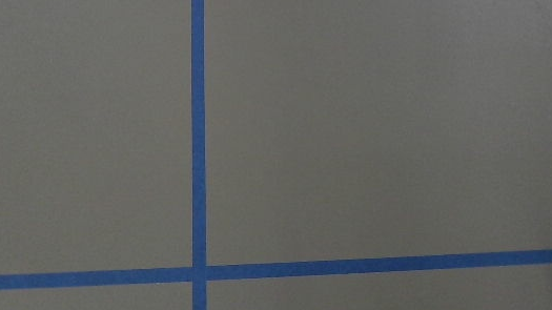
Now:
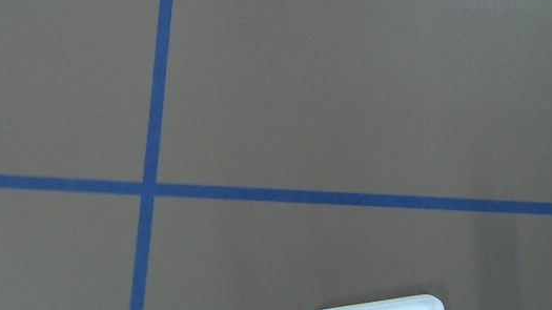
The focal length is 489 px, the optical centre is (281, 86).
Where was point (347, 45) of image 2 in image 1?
[387, 101]
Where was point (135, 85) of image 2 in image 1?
[176, 166]
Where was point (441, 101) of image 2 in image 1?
[492, 149]
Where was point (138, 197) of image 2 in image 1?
[189, 284]
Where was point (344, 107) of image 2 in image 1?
[392, 166]
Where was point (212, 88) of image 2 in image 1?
[255, 161]
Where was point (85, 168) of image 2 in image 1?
[133, 258]
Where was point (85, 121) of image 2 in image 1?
[129, 208]
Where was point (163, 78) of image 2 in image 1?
[204, 155]
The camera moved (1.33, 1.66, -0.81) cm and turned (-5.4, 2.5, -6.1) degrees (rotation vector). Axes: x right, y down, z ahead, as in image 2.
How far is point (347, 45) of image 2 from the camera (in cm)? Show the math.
In image 1: (387, 101)
Lens distortion: small
Corrected for the turn = (387, 101) rotated by (5.4, -2.5, 6.1) degrees = (365, 65)
Parallax in y = 65 - 45 = 20 px
Pixels from centre = 65 - 86 = -21 px
Depth = (focal length · move down - pixels from centre · move ahead) / parallax = (489 · 1.66 - (-21) · (-0.81)) / 20 = (811.74 - 17.01) / 20 = 794.73 / 20 = 39.7 cm
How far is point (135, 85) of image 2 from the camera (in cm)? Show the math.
In image 1: (176, 166)
Lens distortion: small
Corrected for the turn = (176, 166) rotated by (5.4, -2.5, 6.1) degrees = (149, 107)
Parallax in y = 107 - 85 = 22 px
Pixels from centre = 107 - 86 = 21 px
Depth = (focal length · move down - pixels from centre · move ahead) / parallax = (489 · 1.66 - 21 · (-0.81)) / 22 = (811.74 - (-17.01)) / 22 = 828.75 / 22 = 37.7 cm
